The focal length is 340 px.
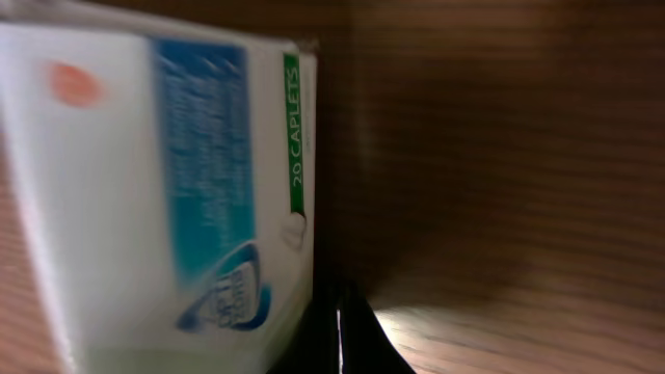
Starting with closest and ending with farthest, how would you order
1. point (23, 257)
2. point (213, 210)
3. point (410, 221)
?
1. point (213, 210)
2. point (410, 221)
3. point (23, 257)

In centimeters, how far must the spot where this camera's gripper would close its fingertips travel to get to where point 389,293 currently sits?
1.8

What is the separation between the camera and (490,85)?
7.4cm

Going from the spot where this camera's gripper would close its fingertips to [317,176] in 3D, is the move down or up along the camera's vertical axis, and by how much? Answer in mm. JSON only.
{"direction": "up", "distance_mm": 37}

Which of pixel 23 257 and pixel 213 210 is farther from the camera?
pixel 23 257

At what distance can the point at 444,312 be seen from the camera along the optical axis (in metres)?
0.091

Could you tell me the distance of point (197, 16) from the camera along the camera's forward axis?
8.6 centimetres

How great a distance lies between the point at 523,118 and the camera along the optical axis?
0.075 metres

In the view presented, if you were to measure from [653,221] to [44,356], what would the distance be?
0.210 metres

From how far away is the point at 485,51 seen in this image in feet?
0.239

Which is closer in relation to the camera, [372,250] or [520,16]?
[520,16]

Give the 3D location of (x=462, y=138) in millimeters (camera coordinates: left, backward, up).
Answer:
(-31, -79, 11)

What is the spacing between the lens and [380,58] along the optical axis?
3.09 inches

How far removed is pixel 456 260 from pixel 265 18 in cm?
7.7

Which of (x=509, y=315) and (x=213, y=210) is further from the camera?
(x=509, y=315)

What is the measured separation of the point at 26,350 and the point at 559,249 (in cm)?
19.9

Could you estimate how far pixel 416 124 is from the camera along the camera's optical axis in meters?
0.080

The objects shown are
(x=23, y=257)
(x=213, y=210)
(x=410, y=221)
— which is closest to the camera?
(x=213, y=210)

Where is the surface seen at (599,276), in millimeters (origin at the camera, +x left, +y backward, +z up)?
(-64, -79, -22)

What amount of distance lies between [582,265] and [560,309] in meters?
0.013

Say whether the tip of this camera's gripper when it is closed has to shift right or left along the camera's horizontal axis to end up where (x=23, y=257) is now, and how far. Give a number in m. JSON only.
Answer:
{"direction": "left", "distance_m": 0.115}

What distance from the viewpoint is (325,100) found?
0.275 feet

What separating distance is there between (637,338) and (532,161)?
0.051m

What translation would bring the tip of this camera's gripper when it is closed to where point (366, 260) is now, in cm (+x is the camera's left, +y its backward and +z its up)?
(-1.0, 0.2, 1.4)

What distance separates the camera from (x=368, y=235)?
91mm

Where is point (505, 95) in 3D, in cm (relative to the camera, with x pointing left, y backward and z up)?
(-3.9, -7.4, 2.0)
